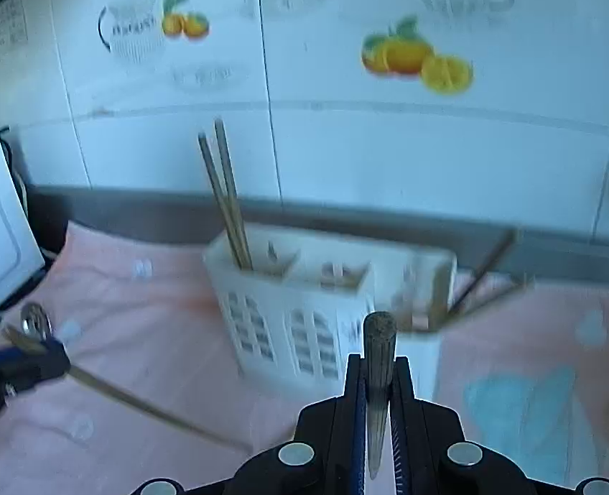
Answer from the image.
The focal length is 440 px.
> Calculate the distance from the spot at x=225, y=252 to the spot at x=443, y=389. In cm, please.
approx. 23.4 cm
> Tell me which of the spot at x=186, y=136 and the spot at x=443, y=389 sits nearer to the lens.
the spot at x=443, y=389
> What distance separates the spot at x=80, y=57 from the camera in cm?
approx. 49.2 cm
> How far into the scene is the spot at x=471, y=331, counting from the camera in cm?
approx. 42.7 cm
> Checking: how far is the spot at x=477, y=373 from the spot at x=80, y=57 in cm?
approx. 60.5 cm
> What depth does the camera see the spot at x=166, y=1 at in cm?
approx. 40.8 cm
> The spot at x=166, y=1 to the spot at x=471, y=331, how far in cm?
approx. 47.9 cm
